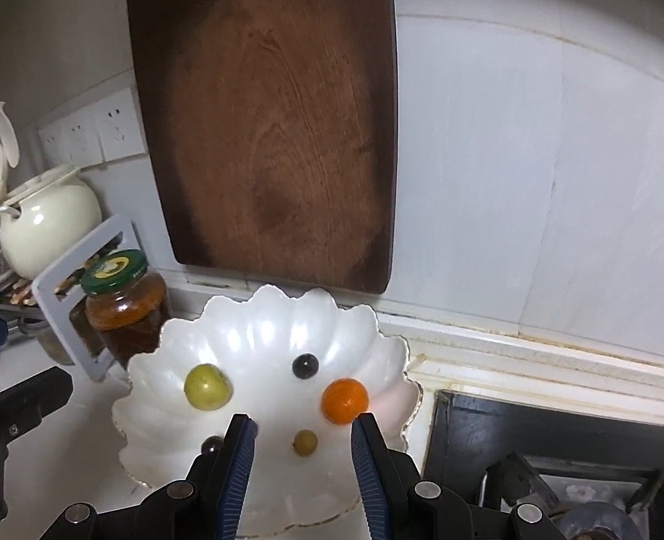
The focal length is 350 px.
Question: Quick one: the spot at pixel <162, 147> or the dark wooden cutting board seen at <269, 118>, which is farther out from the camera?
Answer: The spot at pixel <162, 147>.

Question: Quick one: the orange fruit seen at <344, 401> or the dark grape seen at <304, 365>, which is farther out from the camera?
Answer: The dark grape.

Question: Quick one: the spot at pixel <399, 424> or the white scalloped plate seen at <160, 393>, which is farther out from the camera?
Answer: The white scalloped plate seen at <160, 393>.

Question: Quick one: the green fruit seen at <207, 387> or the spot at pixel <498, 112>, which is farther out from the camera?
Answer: The green fruit seen at <207, 387>.

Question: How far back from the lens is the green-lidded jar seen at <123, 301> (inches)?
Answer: ~12.8 in.

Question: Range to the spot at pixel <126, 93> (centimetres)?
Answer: ~33.7 cm.

